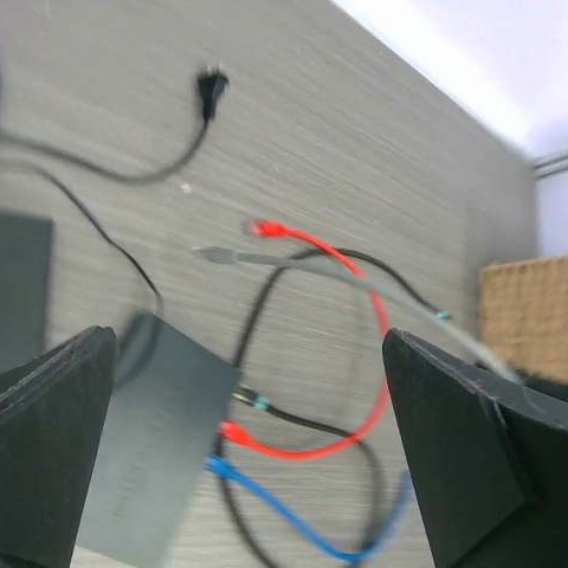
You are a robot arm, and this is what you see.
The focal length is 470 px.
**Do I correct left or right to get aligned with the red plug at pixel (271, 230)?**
right

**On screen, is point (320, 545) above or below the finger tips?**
below

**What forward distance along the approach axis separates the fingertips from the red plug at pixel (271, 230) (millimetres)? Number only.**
242

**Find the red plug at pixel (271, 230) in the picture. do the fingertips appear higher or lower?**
lower

